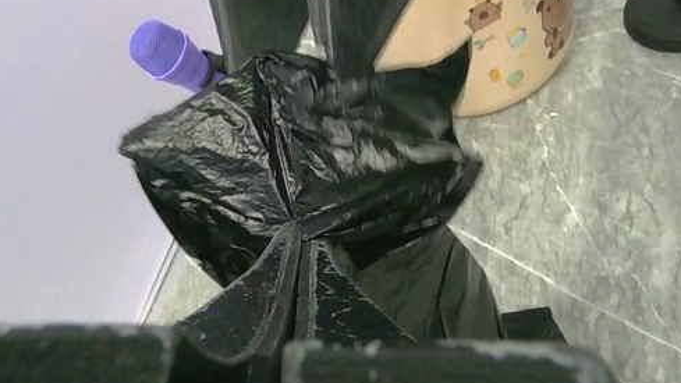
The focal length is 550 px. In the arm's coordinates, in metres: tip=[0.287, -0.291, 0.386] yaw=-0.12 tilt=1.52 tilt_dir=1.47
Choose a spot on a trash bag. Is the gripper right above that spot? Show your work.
Trash bag: pixel (355, 159)
Where the gripper would land: (306, 238)
Gap right in the image ≈ 0.022 m
Gap up in the image ≈ 0.010 m
Image right, in the arm's axes = (cos(yaw), sin(yaw)) = (cos(-0.12), sin(-0.12)) = (0.993, -0.120)
Image up, in the arm's axes = (-sin(yaw), cos(yaw)) = (0.120, 0.993)
Move = gap right × image right + gap up × image up = 0.022 × (0.993, -0.120) + 0.010 × (0.120, 0.993) = (0.023, 0.007) m
New position = tip + move = (0.287, -0.291) + (0.023, 0.007) = (0.310, -0.284) m
Distance to move = √(0.023² + 0.007²) = 0.024 m
Lined up (within 0.02 m)? 0.024 ≥ 0.02, so no
